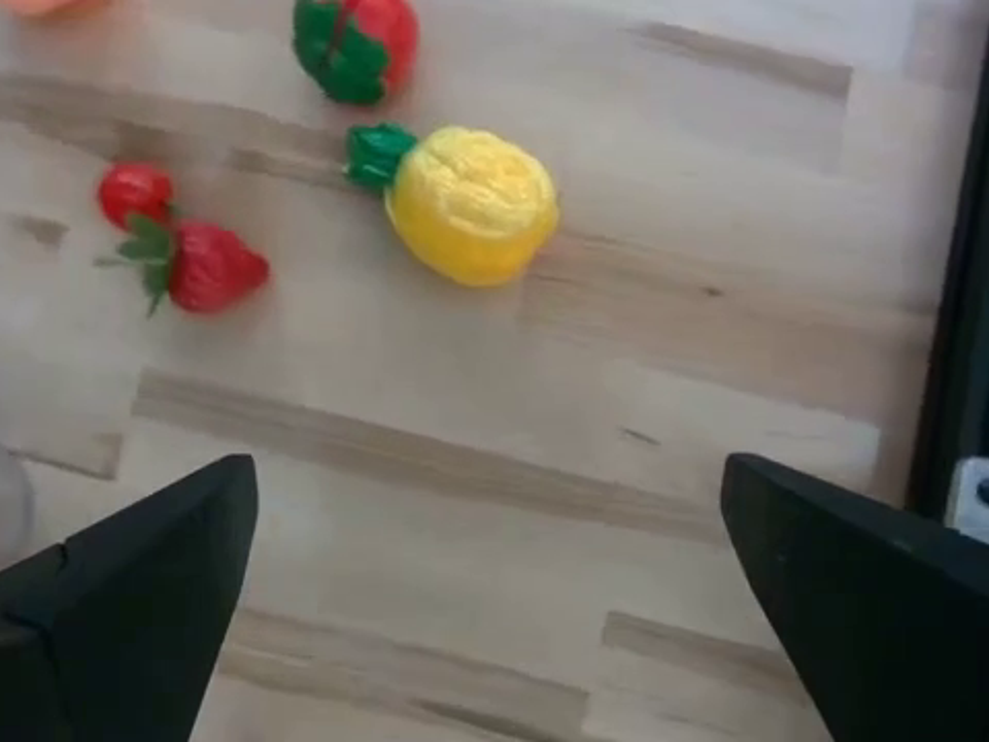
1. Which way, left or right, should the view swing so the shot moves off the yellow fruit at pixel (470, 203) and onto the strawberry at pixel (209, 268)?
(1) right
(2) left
2
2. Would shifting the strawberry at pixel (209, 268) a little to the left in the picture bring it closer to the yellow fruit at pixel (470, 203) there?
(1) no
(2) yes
1
